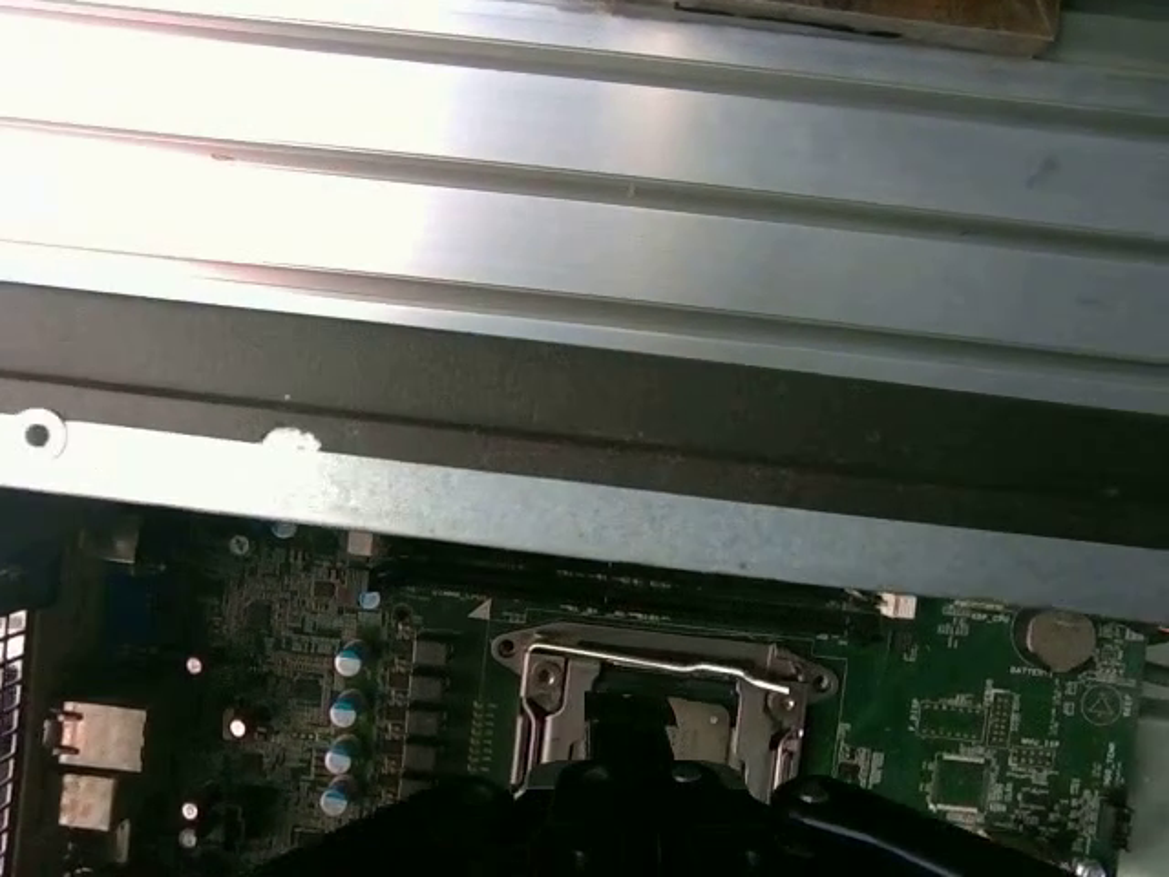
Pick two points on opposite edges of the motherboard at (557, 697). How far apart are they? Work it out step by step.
Actual size ≈ 29.5 cm
Endpoints: (119, 697), (1138, 697)
Apparent size = 1138 − 119 = 1019 px
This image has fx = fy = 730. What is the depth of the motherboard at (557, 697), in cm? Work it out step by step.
Distance = focal length × actual size / apparent size = 730 × 29.5 / 1019 = 21.1 cm
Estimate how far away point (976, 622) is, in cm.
21.7
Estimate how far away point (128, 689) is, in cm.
19.7
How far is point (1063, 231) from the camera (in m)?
0.237
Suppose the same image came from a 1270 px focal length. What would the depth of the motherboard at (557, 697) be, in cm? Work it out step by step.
Distance = focal length × actual size / apparent size = 1270 × 29.5 / 1019 = 36.8 cm
